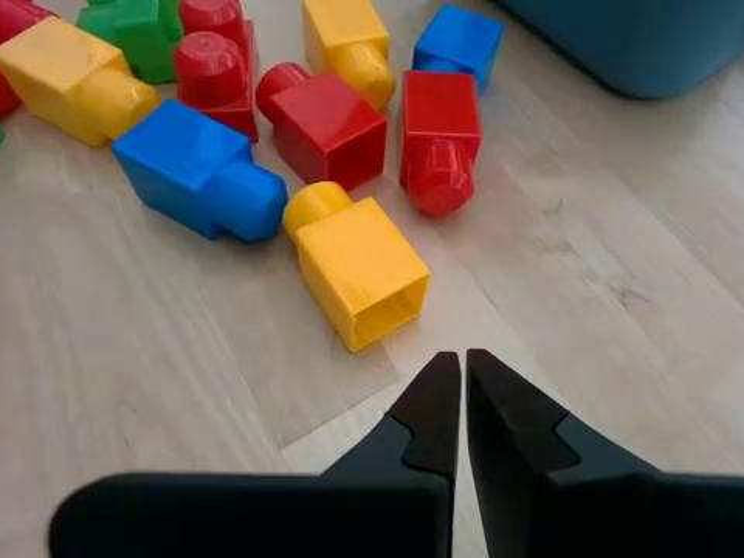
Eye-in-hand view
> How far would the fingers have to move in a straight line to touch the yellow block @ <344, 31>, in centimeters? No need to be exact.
about 18 centimeters
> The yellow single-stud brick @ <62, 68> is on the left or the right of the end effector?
left
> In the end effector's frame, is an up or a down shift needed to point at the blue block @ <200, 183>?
up
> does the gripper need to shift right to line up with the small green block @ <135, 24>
no
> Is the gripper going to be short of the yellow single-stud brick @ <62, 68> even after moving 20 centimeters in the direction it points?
no
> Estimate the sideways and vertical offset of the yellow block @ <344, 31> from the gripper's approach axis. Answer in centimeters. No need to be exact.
4 centimeters left, then 8 centimeters up
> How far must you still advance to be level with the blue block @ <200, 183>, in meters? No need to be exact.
about 0.08 meters
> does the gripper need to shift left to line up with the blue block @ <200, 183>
yes
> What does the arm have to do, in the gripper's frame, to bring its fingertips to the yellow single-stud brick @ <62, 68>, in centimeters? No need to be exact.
15 centimeters left, then 7 centimeters up, then 12 centimeters forward
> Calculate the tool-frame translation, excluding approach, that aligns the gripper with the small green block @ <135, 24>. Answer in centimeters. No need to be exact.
13 centimeters left, then 8 centimeters up
